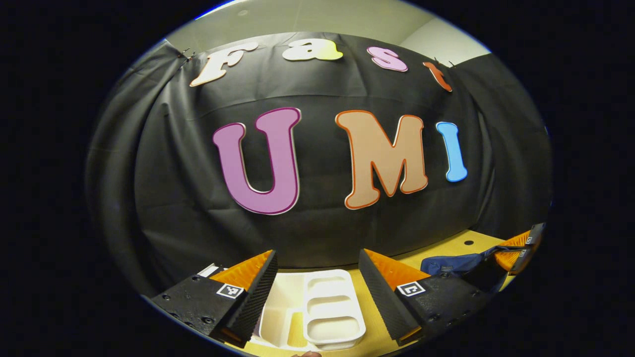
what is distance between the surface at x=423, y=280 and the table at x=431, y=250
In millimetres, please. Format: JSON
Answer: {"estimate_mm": 690}
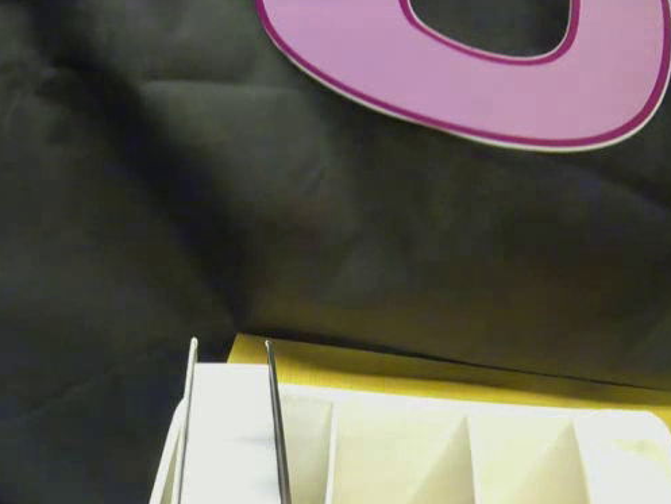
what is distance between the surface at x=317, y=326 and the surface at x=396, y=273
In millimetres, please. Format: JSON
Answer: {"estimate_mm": 119}
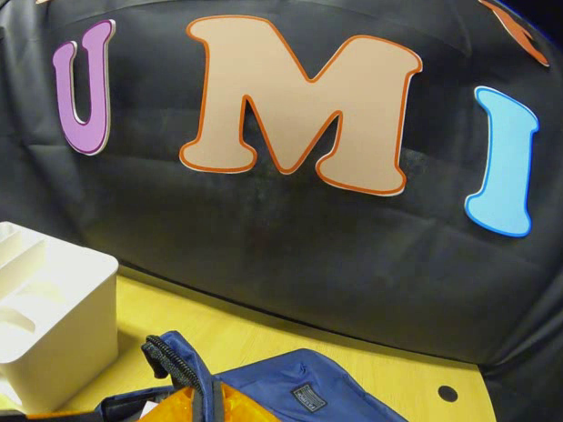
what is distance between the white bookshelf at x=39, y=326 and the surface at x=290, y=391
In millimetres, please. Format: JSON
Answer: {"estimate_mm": 344}
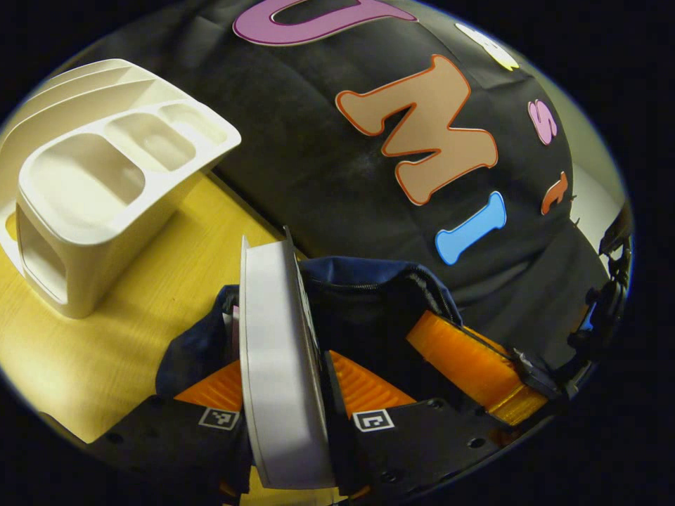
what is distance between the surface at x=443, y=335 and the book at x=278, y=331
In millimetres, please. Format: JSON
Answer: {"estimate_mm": 105}
